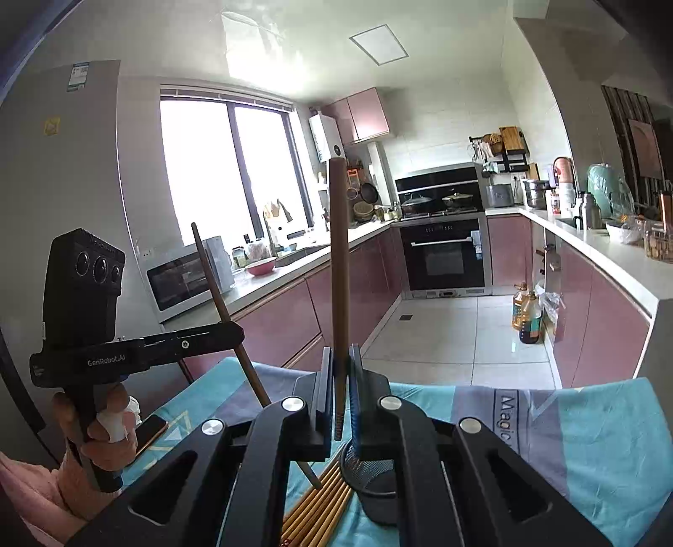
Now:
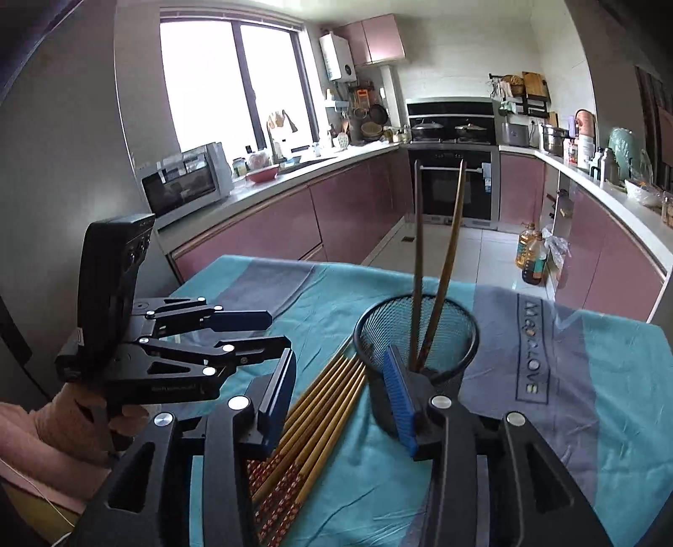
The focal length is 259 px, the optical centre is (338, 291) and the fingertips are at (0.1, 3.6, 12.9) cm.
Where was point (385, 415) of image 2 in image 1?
[369, 512]
